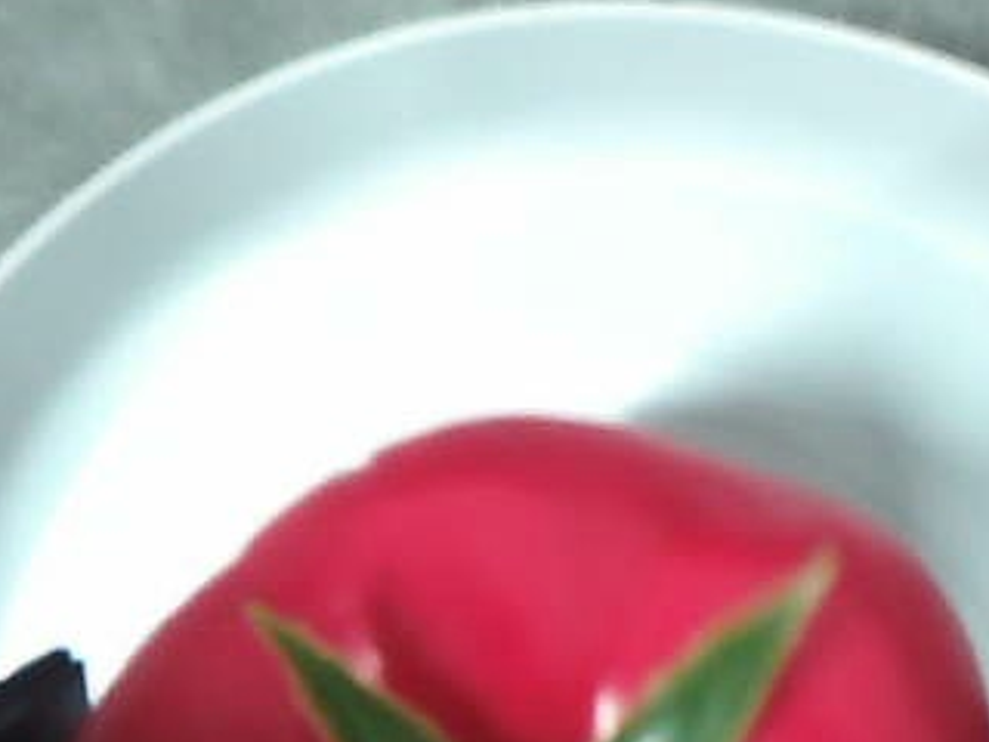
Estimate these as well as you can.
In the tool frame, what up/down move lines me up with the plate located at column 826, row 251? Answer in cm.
up by 2.7

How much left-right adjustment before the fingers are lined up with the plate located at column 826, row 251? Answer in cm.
right by 2.4

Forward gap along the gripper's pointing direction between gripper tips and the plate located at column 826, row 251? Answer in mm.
43

